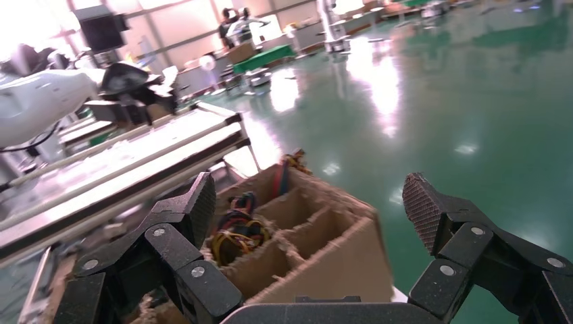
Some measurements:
Camera-to-cardboard box @ (x=324, y=257) range?
Answer: 319 mm.
What's the depth of the spot at (x=319, y=273) in this frame?
Answer: 319 mm.
Is the spot at (x=442, y=110) farther from the camera than the spot at (x=458, y=135), or is it the other way around?
Answer: The spot at (x=442, y=110).
is the spot at (x=15, y=88) behind the spot at (x=30, y=214) depth-wise
(yes/no)
Answer: No.
Along the viewing direction, how far away is the spot at (x=364, y=192)?
Answer: 1958 mm.
Estimate the distance that separates the cardboard box @ (x=324, y=257) and the spot at (x=458, y=135).
Answer: 2280 mm.
